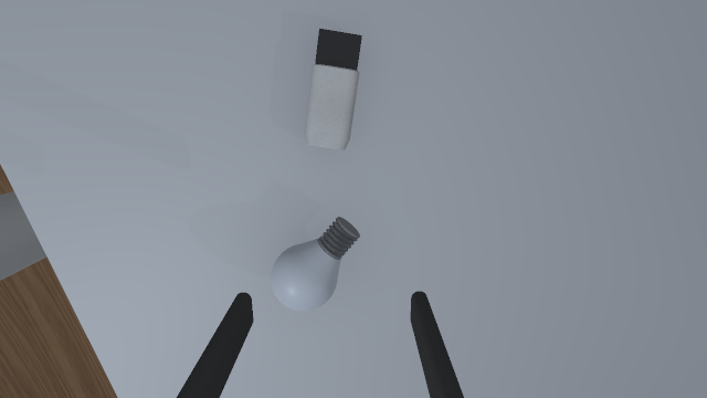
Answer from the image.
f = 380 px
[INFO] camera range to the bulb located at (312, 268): 0.195m
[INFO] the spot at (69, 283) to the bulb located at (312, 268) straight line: 0.156m
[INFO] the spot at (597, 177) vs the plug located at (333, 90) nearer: The plug located at (333, 90)
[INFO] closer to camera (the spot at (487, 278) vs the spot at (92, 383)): The spot at (487, 278)
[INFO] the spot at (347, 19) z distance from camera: 0.196m
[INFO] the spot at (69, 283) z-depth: 0.228m
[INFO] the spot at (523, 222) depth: 0.225m
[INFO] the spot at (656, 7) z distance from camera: 0.198m
